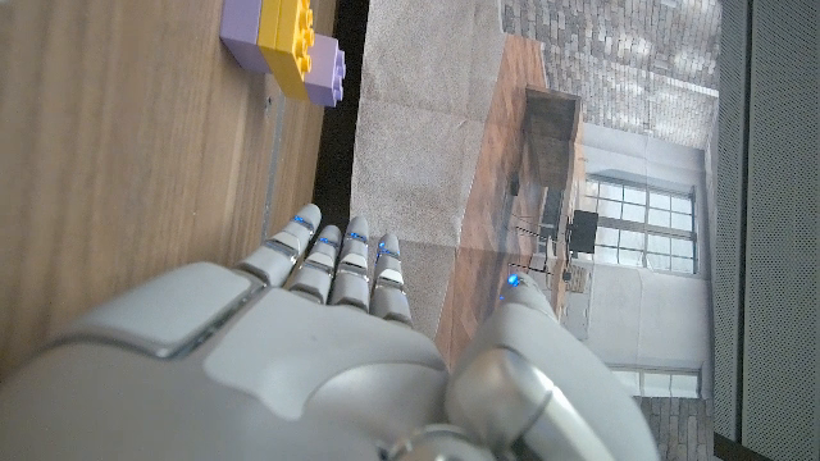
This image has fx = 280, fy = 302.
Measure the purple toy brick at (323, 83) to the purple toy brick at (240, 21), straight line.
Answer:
0.053 metres
